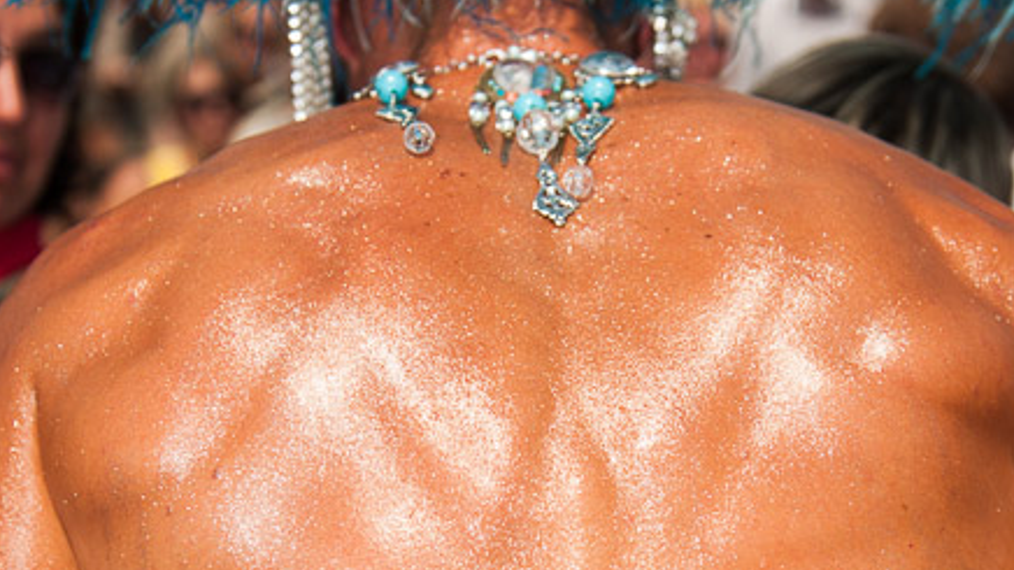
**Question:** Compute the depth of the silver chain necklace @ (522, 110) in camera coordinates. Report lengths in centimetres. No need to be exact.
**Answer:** 112 centimetres from the camera.

